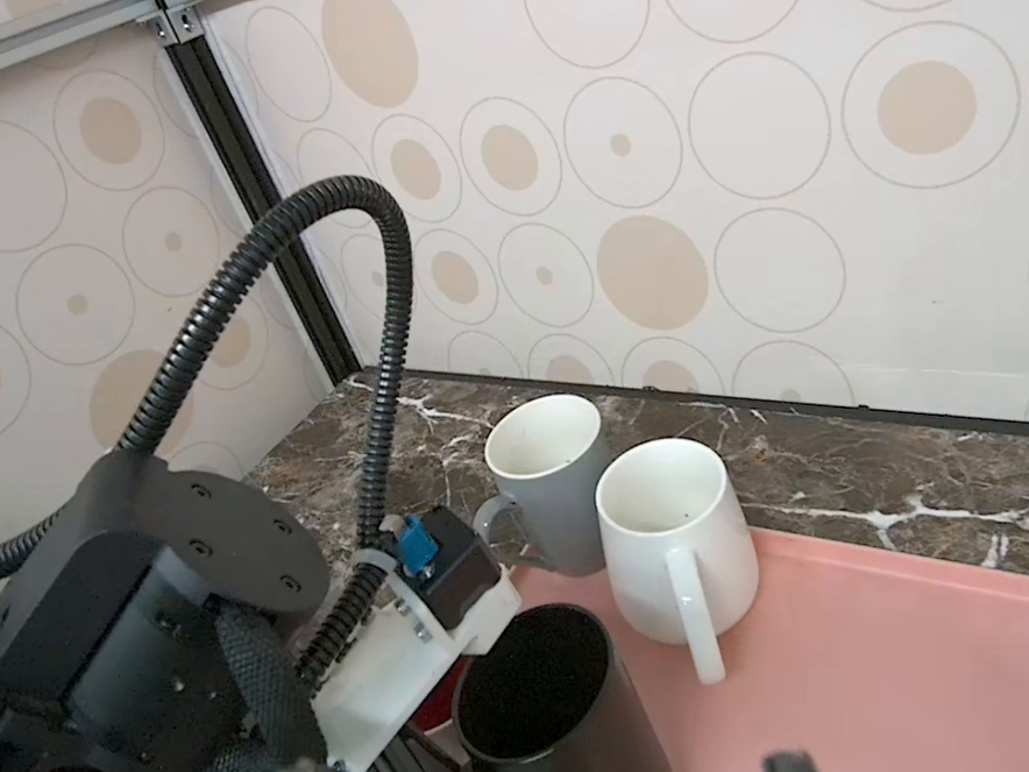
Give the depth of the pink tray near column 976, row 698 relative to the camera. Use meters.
Somewhere near 0.403 meters.
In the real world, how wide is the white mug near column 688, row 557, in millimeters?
Best guess: 87 millimeters.
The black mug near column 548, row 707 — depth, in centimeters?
About 40.9 centimeters.
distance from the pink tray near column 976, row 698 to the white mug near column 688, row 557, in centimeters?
I'd say 15.8 centimeters.
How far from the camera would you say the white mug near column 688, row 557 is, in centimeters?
The depth is 43.6 centimeters.
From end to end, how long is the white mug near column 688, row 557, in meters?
I'd say 0.139 meters.
